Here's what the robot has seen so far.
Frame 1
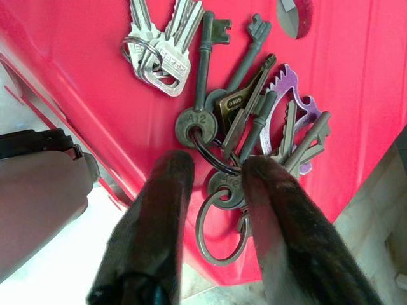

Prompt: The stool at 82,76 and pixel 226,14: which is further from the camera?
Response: pixel 226,14

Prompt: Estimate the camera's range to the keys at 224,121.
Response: about 12.1 cm

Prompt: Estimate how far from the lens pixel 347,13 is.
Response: about 16.7 cm

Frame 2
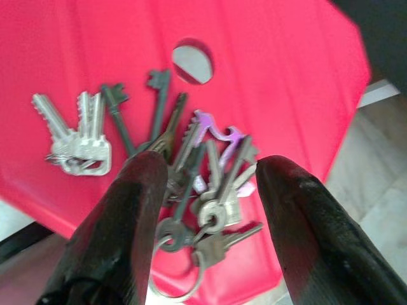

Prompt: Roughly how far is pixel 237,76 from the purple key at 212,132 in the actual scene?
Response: about 4.9 cm

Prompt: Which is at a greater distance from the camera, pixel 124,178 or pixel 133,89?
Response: pixel 133,89

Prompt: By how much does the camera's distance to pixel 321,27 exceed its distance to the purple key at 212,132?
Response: about 5.1 cm

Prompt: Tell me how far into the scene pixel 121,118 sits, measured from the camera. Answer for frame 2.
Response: about 14.3 cm

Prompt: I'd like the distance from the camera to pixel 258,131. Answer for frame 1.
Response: about 12.5 cm

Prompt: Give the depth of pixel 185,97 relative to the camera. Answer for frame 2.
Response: about 16.1 cm

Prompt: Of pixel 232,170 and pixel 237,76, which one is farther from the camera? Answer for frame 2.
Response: pixel 237,76

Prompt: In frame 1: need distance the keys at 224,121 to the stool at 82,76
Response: about 6.2 cm

